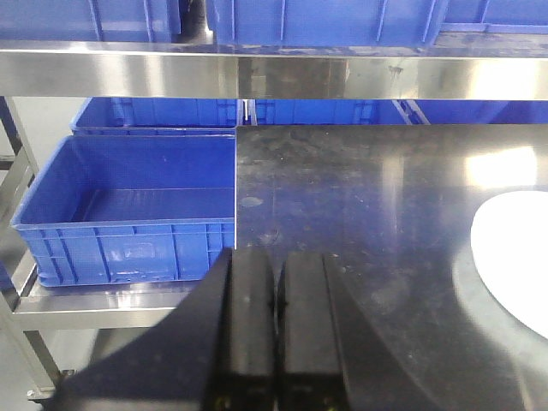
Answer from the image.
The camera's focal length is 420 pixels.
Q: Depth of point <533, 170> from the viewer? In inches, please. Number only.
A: 19.8
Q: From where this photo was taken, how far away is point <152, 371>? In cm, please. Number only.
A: 6.4
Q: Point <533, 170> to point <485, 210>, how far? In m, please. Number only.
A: 0.130
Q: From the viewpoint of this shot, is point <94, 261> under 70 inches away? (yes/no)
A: Yes
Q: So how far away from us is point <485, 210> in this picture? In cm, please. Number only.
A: 42.5
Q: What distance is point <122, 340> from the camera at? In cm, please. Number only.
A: 119.5
